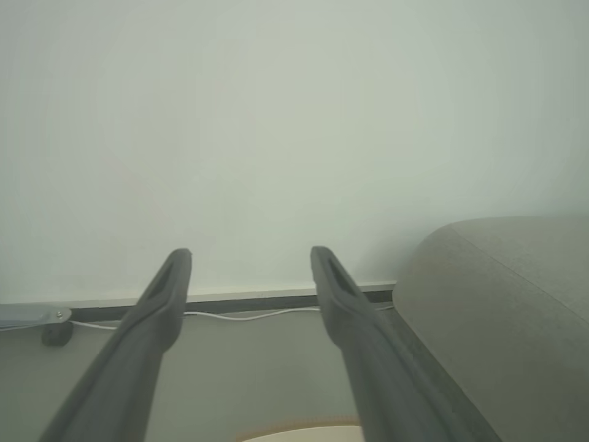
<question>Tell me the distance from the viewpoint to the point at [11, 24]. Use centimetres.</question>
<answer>38.4 cm</answer>
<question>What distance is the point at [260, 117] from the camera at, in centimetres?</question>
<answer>56.7 cm</answer>
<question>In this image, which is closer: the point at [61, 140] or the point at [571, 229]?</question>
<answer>The point at [61, 140]</answer>
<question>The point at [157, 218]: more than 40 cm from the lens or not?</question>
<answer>Yes</answer>
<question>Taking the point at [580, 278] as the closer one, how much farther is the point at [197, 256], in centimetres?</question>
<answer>20.4 cm</answer>
